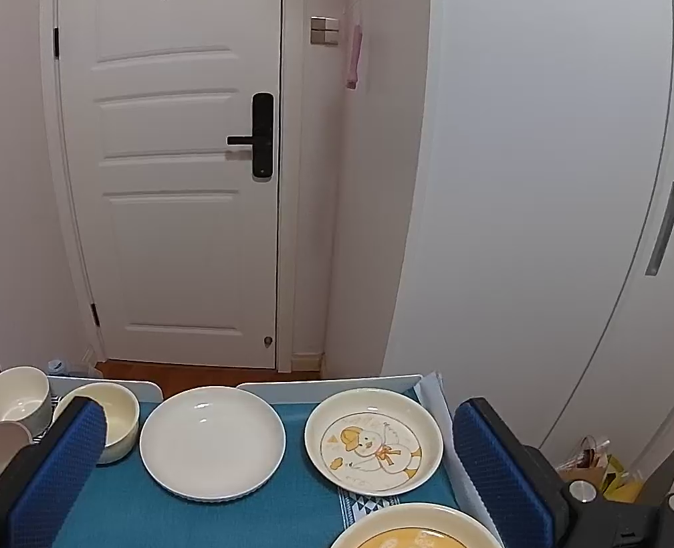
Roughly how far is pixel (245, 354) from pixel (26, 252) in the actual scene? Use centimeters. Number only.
97.0
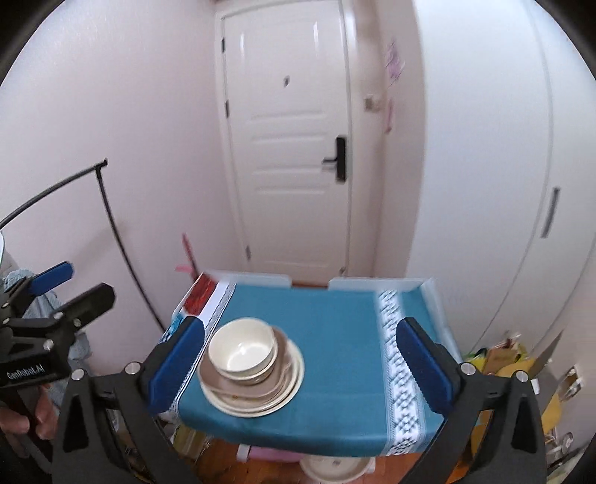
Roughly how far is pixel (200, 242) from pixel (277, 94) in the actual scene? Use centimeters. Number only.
102.6
